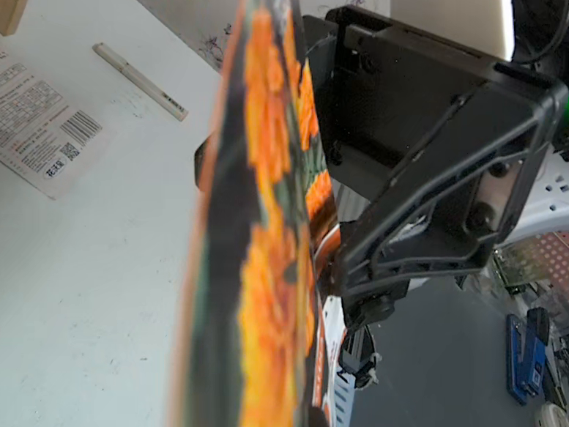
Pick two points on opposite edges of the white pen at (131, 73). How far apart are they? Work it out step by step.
Real span ≈ 13.2 cm
Opposite edges: (95, 44), (184, 116)
Apparent span = sqrt((184 - 95)^2 + (116 - 44)^2) = 114 px
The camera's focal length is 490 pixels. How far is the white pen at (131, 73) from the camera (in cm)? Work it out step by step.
Distance from the camera = focal length * real span / apparent span = 490 * 13.2 / 114 = 56.7 cm
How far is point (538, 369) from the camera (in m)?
0.751
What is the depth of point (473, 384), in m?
0.681
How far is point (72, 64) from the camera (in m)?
0.558
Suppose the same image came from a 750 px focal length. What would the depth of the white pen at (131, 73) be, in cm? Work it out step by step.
Distance from the camera = focal length * real span / apparent span = 750 * 13.2 / 114 = 86.8 cm
